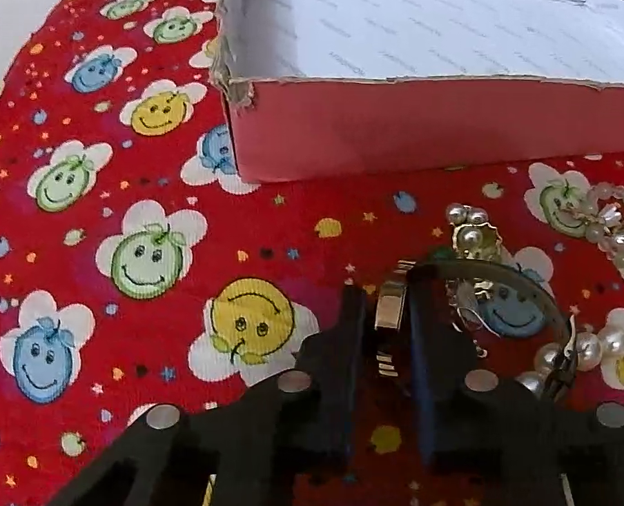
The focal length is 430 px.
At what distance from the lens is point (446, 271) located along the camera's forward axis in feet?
0.43

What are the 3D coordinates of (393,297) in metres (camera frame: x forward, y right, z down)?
(0.118, 0.023, 0.013)

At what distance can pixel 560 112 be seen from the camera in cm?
15.0

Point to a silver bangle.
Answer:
(511, 284)

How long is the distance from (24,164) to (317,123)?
15.6 cm

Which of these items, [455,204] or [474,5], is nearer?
[455,204]

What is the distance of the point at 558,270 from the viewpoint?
156mm

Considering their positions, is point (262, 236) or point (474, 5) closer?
point (262, 236)

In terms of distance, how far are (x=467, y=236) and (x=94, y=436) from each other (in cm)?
15.7

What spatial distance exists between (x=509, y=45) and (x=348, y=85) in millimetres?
172

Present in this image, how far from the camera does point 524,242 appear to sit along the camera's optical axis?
0.532ft

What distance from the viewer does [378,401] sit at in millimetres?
134

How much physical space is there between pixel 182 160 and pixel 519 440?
168 mm

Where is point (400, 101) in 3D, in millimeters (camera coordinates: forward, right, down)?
(137, 30, -52)

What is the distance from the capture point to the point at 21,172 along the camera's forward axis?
0.18m

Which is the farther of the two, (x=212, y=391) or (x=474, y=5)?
(x=474, y=5)

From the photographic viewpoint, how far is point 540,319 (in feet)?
0.48

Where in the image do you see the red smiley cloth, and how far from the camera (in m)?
(76, 274), 0.152 m

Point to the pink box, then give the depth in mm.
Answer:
(435, 125), 151 mm

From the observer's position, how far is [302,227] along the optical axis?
0.17m
